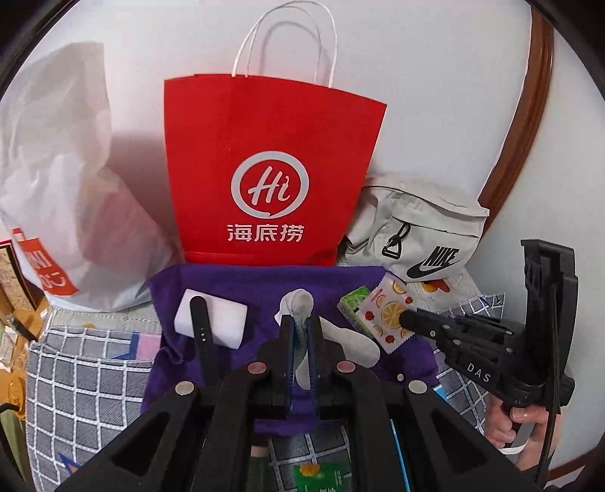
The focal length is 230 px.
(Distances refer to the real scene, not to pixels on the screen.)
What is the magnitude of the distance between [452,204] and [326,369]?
406 mm

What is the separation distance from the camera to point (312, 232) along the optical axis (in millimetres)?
302

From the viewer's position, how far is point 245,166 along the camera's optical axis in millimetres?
219

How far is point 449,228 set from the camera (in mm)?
352

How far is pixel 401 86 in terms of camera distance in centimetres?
27.3

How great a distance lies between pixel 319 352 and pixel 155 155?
1.126 ft

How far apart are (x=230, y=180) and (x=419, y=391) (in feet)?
0.782

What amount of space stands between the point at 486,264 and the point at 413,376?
508 millimetres

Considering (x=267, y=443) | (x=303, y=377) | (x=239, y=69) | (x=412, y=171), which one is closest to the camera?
(x=303, y=377)

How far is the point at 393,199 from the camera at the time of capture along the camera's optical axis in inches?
12.42

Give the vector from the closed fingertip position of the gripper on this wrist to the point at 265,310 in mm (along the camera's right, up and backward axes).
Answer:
(-45, -30, -176)

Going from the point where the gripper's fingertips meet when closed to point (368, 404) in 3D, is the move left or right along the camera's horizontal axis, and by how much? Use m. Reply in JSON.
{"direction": "right", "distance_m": 0.020}

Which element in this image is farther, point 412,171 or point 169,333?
point 412,171

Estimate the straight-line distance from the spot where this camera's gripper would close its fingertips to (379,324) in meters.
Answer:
0.124

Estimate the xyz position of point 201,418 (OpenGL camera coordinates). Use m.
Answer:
(-0.031, -0.050, -0.058)

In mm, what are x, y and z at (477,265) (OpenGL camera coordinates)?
(552, -8, -565)

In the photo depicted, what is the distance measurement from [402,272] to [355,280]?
99 mm

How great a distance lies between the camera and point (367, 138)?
22.0 cm

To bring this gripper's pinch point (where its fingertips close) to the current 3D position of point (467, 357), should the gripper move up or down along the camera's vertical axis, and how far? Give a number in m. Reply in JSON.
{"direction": "down", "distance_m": 0.029}

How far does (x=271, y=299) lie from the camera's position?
1.057ft

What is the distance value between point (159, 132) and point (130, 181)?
0.303ft

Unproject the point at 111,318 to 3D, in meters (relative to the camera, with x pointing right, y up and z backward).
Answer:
(-0.262, -0.077, -0.239)

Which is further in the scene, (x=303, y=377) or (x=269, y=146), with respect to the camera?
(x=269, y=146)

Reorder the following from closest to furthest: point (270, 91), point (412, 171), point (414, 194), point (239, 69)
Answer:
point (270, 91) → point (239, 69) → point (414, 194) → point (412, 171)

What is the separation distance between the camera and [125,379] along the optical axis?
19.6 cm

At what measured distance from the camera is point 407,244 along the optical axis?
13.73 inches

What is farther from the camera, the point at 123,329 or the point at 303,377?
the point at 123,329
